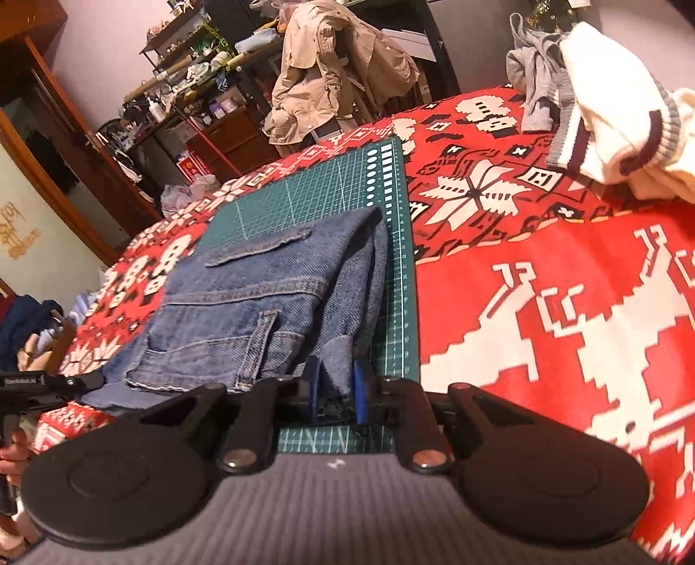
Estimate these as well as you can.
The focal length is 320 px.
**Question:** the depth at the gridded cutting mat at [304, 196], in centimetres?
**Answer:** About 37.6 centimetres

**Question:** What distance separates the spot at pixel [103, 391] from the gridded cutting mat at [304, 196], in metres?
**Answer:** About 0.307 metres

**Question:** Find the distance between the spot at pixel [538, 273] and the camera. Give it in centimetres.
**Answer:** About 16.9 centimetres

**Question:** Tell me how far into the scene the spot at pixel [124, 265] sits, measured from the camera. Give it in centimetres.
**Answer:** About 57.7 centimetres

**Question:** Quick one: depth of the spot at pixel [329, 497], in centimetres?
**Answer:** About 4.6 centimetres

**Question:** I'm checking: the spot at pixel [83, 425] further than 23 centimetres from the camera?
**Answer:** Yep

